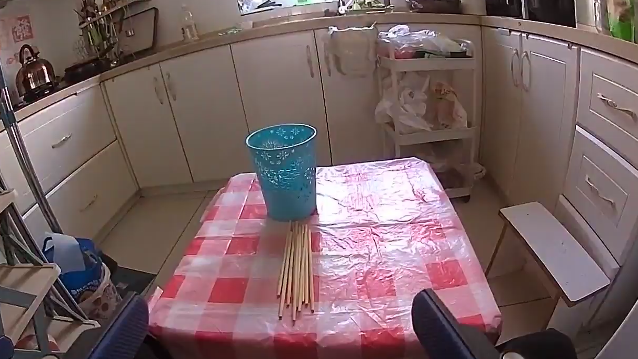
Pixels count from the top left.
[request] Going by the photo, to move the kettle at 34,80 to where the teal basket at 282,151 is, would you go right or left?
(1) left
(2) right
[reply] 2
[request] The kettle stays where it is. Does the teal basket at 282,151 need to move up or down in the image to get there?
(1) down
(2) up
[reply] 2
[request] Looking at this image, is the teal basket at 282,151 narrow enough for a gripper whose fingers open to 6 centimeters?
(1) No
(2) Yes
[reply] 1
